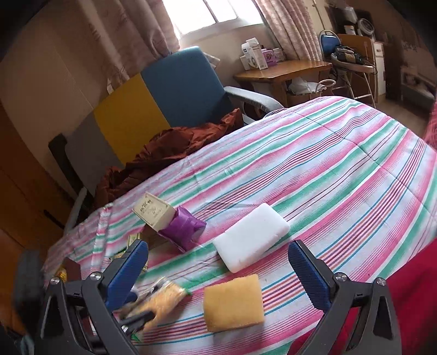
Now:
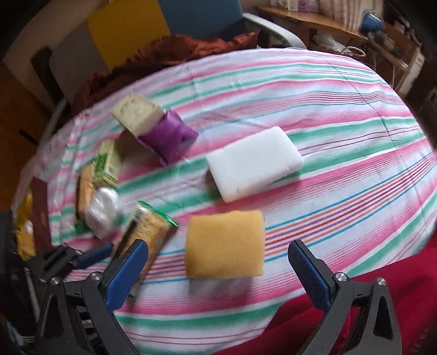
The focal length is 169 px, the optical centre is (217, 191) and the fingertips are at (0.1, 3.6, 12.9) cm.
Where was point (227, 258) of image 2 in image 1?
[235, 311]
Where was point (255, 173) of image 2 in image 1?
[252, 245]
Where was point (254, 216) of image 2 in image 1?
[252, 279]
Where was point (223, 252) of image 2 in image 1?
[231, 308]
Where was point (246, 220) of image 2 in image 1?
[246, 283]
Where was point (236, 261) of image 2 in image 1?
[242, 312]
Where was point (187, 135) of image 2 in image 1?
[197, 226]
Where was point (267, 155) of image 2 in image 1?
[258, 229]
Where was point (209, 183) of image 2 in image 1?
[219, 260]
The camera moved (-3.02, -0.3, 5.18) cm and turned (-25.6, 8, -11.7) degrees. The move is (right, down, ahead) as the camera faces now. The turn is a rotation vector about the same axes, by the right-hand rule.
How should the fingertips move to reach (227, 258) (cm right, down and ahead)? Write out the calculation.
In image 1: (235, 311)
Lens distortion: too large to triangulate
Depth by eye ~ 12.5 cm
Right of the camera ~ 0.8 cm
Down from the camera ~ 5.2 cm
From the fingertips = (right, down, depth) - fingertips = (0.8, 5.2, 12.5) - (0.1, 3.6, 12.9) = (0.7, 1.6, -0.4) cm
Between the fingers? maybe
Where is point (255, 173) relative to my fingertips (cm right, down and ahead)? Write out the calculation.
In image 1: (252, 245)
Lens distortion: small
With the camera's turn undone = (252, 245) rotated by (25.6, -8, 11.7) degrees = (223, 171)
Shift in x = 223 - 255 = -32 px
Pixels from centre = 223 - 217 = 6 px
Depth = (focal length * move right - pixels from centre * move ahead) / shift = (169 * (-3.02) - 6 * 5.18) / (-32) = (-510.38 - 31.08) / (-32) = -541.46 / (-32) = 16.9 cm
Right of the camera = (x - centre x) * depth / focal length = (255 - 217) * 16.9 / 169 = 3.8 cm
Down from the camera = (y - centre y) * depth / focal length = (173 - 191) * 16.9 / 169 = -1.8 cm
From the fingertips = (right, down, depth) - fingertips = (3.8, -1.8, 16.9) - (0.1, 3.6, 12.9) = (3.7, -5.4, 4.0) cm
Between the fingers? no
